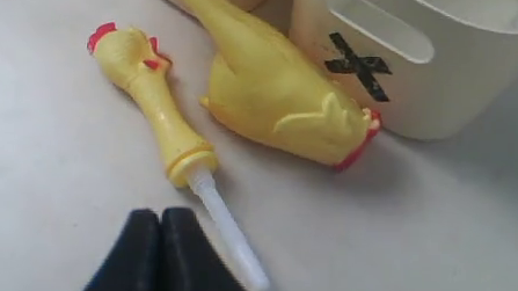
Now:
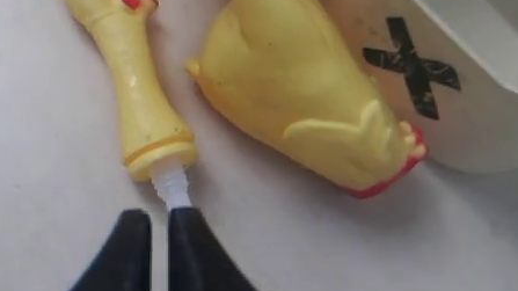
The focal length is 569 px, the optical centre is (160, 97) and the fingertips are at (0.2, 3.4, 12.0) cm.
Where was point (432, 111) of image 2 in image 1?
[383, 96]
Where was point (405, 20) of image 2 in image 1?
[339, 33]
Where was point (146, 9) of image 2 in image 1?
[164, 68]
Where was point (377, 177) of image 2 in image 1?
[348, 149]
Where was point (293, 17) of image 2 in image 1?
[258, 47]
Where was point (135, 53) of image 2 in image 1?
[160, 98]
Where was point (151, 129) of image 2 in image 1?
[180, 145]
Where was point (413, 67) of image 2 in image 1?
[358, 66]
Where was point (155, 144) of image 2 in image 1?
[184, 155]
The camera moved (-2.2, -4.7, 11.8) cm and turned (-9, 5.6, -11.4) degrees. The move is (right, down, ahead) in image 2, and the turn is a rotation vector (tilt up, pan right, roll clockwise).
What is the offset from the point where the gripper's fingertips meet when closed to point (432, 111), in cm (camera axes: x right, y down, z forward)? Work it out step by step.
Match in image 1: (383, 96)
Lens distortion: small
Corrected for the turn = (383, 96) rotated by (9, -5.6, 11.4) degrees = (327, 46)
Parallax in x = 327 - 432 = -105 px
Pixels from centre = 327 - 160 = 167 px
Depth = (focal length * move right - pixels from centre * move ahead) / parallax = (569 * (-2.2) - 167 * 11.8) / (-105) = (-1251.8 - 1970.6) / (-105) = -3222.4 / (-105) = 30.7 cm
Right of the camera ≈ 14.5 cm
Down from the camera ≈ 0.8 cm
From the fingertips = (right, down, depth) - fingertips = (14.5, 0.8, 30.7) - (0.2, 3.4, 12.0) = (14.3, -2.6, 18.7) cm
Between the fingers? no
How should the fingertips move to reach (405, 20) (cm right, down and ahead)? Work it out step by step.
Match in image 1: (339, 33)
Lens distortion: small
Corrected for the turn = (339, 33) rotated by (9, -5.6, 11.4) degrees = (301, -25)
Parallax in x = 301 - 405 = -104 px
Pixels from centre = 301 - 160 = 141 px
Depth = (focal length * move right - pixels from centre * move ahead) / parallax = (569 * (-2.2) - 141 * 11.8) / (-104) = (-1251.8 - 1663.8) / (-104) = -2915.6 / (-104) = 28.0 cm
Right of the camera ≈ 11.9 cm
Down from the camera ≈ -3.8 cm
From the fingertips = (right, down, depth) - fingertips = (11.9, -3.8, 28.0) - (0.2, 3.4, 12.0) = (11.7, -7.2, 16.0) cm
Between the fingers? no
